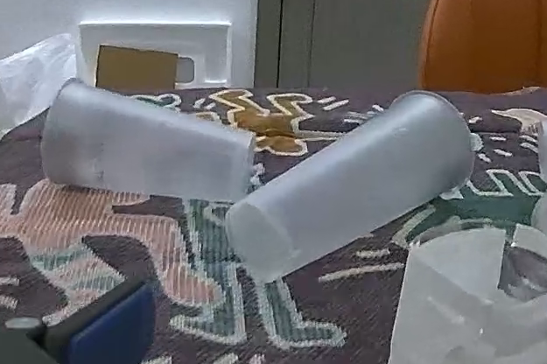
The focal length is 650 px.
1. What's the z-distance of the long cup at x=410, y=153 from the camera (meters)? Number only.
0.453
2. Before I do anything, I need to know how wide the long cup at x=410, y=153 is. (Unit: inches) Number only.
2.5
